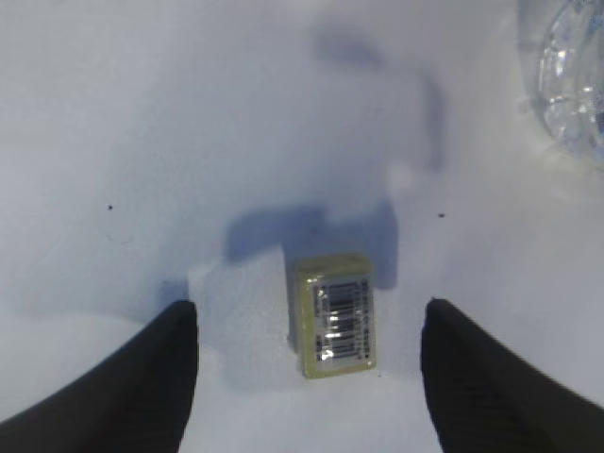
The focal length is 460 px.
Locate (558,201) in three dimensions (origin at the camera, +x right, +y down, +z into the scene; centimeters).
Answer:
(8.1, -0.3, 14.8)

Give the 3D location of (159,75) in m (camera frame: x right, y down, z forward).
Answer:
(-0.035, -0.034, 0.116)

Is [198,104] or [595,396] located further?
[595,396]

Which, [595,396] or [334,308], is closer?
[334,308]

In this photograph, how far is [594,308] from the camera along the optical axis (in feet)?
0.528

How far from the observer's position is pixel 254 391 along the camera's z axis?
142 mm

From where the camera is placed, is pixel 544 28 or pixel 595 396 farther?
pixel 595 396

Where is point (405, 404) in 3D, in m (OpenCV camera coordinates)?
(0.034, 0.064, 0.154)

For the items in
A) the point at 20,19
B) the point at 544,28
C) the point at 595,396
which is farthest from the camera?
the point at 595,396

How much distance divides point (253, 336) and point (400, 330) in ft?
0.153

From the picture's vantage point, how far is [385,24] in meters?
0.125

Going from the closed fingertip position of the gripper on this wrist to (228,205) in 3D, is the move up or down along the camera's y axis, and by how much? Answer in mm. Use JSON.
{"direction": "up", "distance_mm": 33}

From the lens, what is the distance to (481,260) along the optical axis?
0.147 m

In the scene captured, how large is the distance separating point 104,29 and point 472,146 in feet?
0.340

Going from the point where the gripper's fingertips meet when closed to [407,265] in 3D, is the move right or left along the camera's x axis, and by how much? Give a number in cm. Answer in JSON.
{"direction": "right", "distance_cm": 3.0}

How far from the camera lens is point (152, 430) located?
8.9 centimetres

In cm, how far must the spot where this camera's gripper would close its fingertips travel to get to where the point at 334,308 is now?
1.1

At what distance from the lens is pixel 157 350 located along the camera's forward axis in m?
0.091

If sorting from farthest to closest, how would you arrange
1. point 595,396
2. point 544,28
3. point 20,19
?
point 595,396 > point 544,28 > point 20,19

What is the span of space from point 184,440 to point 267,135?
0.094 metres

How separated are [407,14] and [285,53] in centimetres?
3.5

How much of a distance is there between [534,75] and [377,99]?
0.152 ft

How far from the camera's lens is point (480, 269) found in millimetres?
148

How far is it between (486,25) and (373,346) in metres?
0.096

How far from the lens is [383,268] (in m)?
0.141

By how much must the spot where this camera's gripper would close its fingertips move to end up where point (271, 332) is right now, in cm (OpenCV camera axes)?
(-1.1, 0.4, 1.8)

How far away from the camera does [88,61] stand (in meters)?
0.112
